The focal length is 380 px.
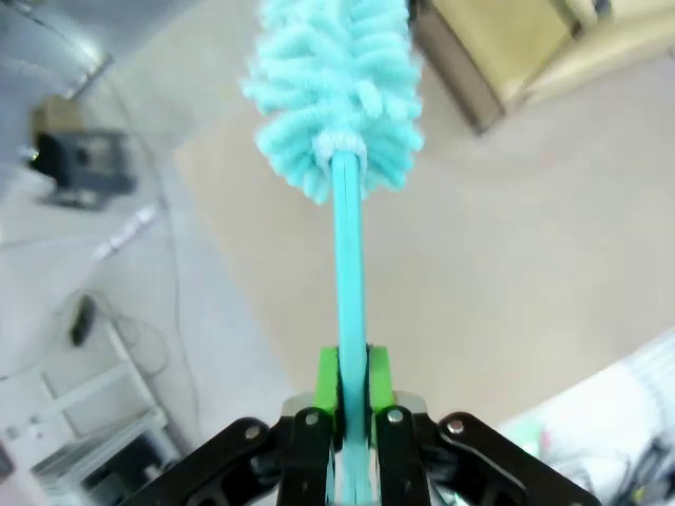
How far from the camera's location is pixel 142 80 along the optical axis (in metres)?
1.539

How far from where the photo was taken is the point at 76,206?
152.3 cm

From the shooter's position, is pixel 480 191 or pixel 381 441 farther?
pixel 480 191

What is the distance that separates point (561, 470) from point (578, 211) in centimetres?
56.3

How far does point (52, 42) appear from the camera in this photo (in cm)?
162.4

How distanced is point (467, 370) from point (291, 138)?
18.16 inches

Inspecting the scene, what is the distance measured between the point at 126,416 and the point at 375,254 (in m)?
1.969

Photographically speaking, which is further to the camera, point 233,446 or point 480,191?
point 480,191

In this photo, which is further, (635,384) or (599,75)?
(635,384)

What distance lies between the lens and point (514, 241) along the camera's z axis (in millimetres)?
467

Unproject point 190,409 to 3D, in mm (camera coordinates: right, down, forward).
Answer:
(-743, 727, 1653)

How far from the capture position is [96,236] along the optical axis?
164.5 cm

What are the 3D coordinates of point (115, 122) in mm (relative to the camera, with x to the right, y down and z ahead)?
(-1140, -682, 1588)

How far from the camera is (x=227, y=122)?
0.520 metres

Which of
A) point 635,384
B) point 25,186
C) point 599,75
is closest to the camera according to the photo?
point 599,75

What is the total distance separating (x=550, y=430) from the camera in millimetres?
624

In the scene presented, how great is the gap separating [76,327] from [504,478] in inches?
89.56

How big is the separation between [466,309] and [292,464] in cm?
44.3

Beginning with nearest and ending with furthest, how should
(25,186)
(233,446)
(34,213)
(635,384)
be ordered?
(233,446) → (635,384) → (25,186) → (34,213)

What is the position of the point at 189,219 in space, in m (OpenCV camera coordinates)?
(-0.654, -0.168, 1.525)

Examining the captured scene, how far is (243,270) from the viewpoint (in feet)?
1.783

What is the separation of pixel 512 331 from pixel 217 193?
18.17 inches

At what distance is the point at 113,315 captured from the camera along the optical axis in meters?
1.681
